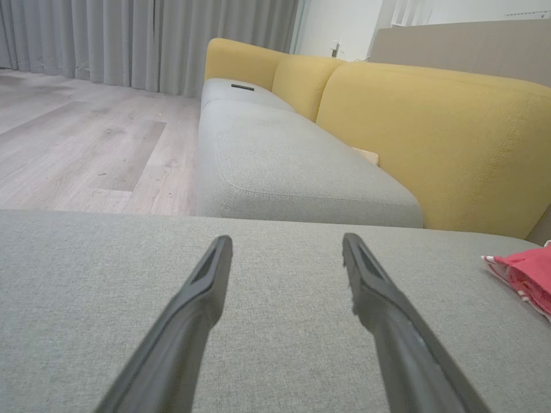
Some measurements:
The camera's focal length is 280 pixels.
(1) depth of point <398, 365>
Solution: Somewhere near 6 centimetres.
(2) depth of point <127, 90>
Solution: Somewhere near 306 centimetres.
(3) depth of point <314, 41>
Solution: Somewhere near 263 centimetres.
